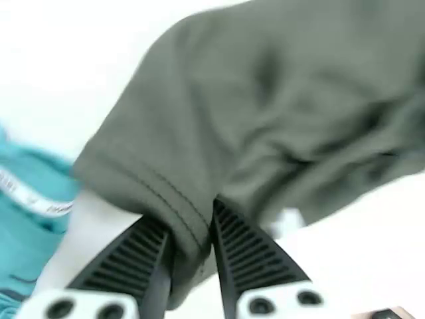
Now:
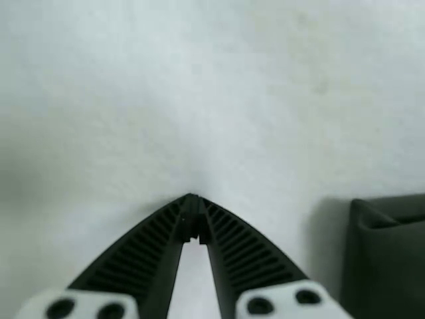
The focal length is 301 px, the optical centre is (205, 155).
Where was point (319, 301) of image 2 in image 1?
on the gripper
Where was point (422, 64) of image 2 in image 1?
out of view
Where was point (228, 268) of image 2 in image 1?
on the gripper
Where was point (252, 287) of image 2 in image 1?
on the gripper
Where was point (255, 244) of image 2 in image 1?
on the gripper
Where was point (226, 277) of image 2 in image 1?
on the gripper
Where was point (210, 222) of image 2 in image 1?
on the gripper
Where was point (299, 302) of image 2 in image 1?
on the gripper
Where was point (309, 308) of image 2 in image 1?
on the gripper
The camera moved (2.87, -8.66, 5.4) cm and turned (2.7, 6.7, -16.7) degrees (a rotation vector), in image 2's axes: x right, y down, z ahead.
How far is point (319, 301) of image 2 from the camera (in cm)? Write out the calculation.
Match in image 1: it moves with the camera, so can't triangulate
Estimated depth: about 7.5 cm
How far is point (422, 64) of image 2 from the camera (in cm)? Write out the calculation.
Match in image 1: out of view, so can't triangulate
Estimated depth: about 11.7 cm
